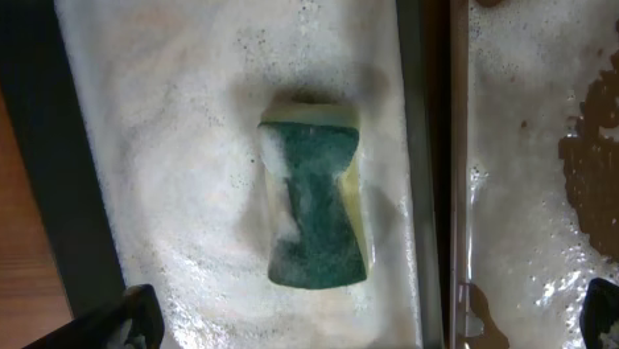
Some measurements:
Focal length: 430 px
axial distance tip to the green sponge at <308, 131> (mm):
116
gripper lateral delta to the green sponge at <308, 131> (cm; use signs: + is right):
-3
